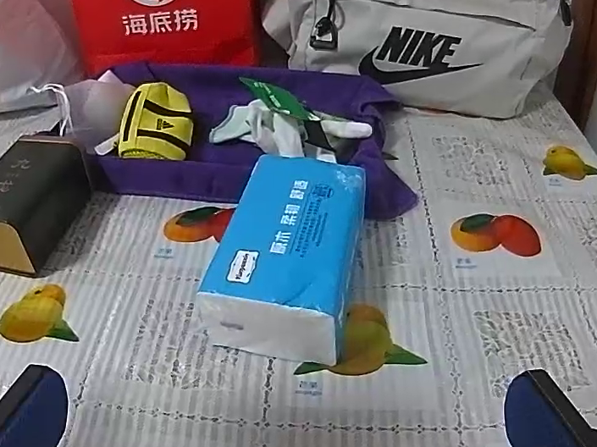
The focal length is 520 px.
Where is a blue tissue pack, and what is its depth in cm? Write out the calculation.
Location: (278, 278)
Endpoints: (219, 244), (352, 268)
Span in pixels = √((352 - 219)² + (268 - 244)²) = 135 px
Actual span ≈ 8.9 cm
Depth = focal length · actual span / span in pixels = 520 · 8.9 / 135 = 34.3 cm
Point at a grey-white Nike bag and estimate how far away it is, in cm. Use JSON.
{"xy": [447, 30], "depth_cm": 54.1}
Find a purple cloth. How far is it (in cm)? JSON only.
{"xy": [217, 171], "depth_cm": 45.2}
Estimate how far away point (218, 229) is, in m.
0.44
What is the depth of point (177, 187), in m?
0.47
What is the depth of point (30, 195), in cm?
38.7
